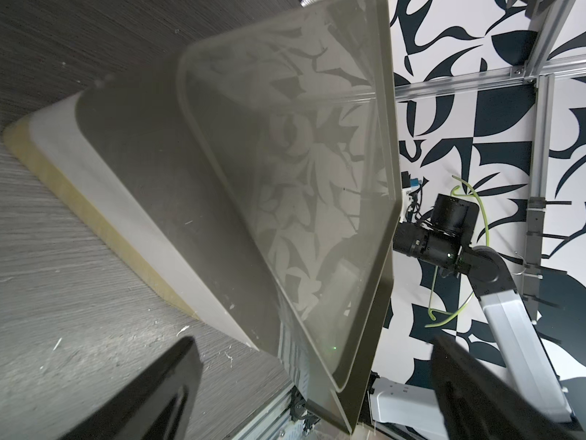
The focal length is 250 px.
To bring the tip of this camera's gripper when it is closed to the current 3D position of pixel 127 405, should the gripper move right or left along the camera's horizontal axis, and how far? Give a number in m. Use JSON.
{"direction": "left", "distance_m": 0.049}

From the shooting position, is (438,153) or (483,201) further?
(438,153)

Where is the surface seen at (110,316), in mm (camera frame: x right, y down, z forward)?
(-170, 85, 246)

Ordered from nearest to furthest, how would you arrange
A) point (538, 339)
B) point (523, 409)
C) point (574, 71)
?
1. point (523, 409)
2. point (538, 339)
3. point (574, 71)

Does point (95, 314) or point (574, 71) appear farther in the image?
point (574, 71)

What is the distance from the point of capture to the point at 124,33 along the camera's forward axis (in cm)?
23.0

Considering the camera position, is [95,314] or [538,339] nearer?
[95,314]

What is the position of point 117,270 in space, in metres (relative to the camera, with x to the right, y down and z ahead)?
(-0.165, 0.044, 0.246)

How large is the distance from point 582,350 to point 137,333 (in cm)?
90.7

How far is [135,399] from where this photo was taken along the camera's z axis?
0.068 meters

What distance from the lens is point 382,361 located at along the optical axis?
0.825 m

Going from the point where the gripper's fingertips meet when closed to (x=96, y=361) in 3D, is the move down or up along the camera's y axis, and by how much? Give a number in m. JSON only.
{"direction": "down", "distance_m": 0.073}

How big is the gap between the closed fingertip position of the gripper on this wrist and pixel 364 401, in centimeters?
52.2

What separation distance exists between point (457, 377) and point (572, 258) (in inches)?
31.16

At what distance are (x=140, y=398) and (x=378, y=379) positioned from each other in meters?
0.573

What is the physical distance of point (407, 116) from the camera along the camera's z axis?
0.784 m

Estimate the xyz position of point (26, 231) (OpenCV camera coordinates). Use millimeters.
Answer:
(-196, 8, 197)

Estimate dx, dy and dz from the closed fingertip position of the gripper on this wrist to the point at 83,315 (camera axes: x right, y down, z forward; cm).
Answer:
(-18.8, 3.0, 13.3)

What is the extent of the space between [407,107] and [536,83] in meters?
0.323

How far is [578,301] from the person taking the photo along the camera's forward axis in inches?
21.48

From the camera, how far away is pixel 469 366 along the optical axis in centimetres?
7.3

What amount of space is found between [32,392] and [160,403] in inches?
8.68

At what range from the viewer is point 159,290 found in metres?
0.256

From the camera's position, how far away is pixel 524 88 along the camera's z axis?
0.612 metres

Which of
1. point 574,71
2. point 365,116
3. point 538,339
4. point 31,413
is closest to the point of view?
point 365,116

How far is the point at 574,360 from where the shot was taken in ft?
1.800

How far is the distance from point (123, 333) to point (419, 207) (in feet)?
2.544
